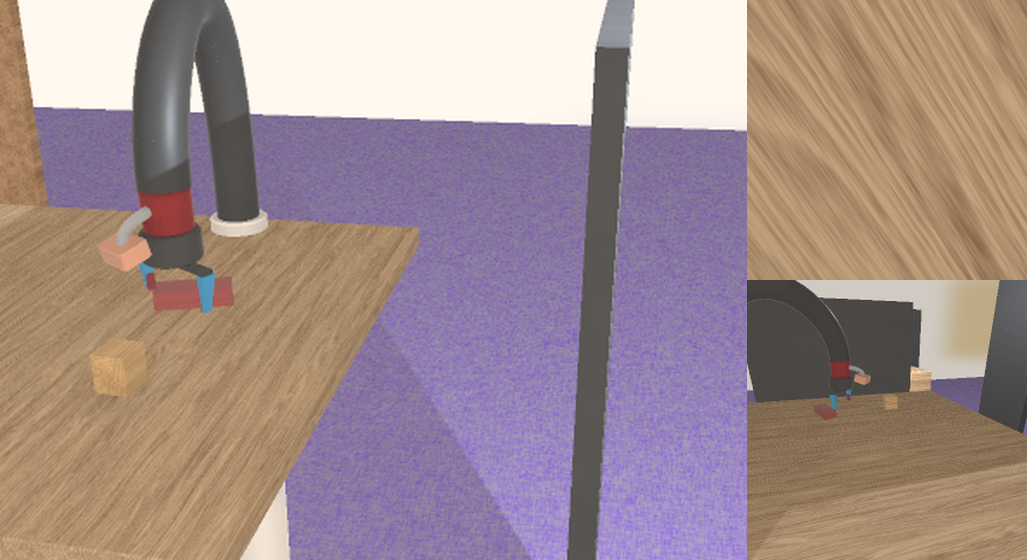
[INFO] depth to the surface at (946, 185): 11.1 centimetres
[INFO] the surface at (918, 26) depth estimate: 10.5 centimetres
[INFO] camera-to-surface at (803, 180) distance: 11.4 centimetres
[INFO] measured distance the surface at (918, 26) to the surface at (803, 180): 3.7 centimetres
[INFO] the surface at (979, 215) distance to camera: 11.1 centimetres
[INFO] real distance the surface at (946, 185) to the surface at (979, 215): 0.9 centimetres
